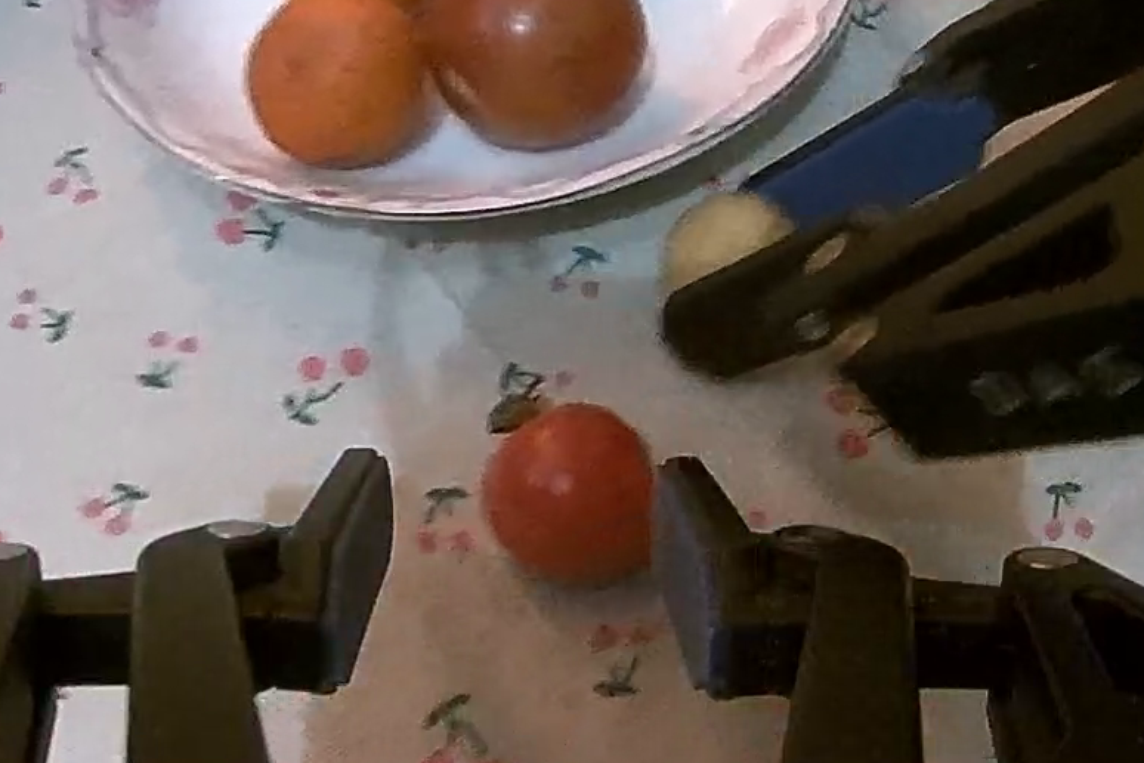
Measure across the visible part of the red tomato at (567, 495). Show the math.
Actual size ≈ 3.0 cm
Endpoints: (567, 402), (567, 587)
Size in the image = 587 - 402 = 185 px
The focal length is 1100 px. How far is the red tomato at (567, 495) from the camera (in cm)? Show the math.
Depth = focal length · actual size / size in the image = 1100 · 3.0 / 185 = 17.8 cm
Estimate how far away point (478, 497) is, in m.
0.191
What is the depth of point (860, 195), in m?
0.181
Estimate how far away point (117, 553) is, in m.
0.185
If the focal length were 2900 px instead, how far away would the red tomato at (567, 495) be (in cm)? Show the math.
Depth = focal length · actual size / size in the image = 2900 · 3.0 / 185 = 47.0 cm
